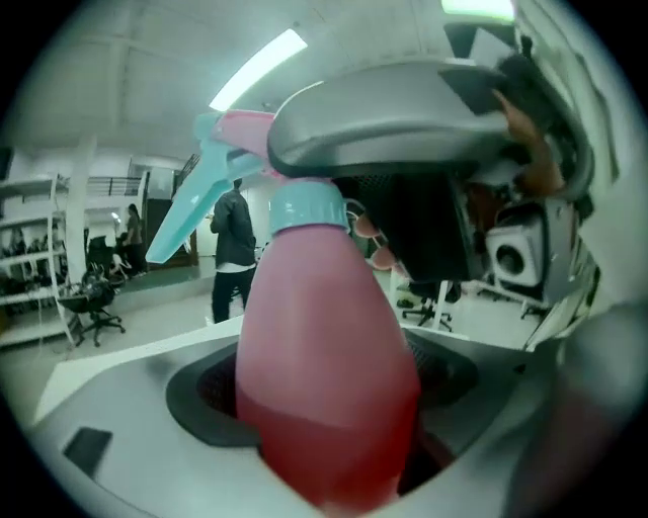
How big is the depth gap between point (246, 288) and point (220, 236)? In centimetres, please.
~19.4 cm
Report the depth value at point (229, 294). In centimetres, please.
~116.4 cm
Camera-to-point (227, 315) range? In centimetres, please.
~117.2 cm
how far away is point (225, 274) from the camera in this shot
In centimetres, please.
~110.7 cm
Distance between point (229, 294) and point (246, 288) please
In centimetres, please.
~15.8 cm
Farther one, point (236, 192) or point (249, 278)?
Point (249, 278)
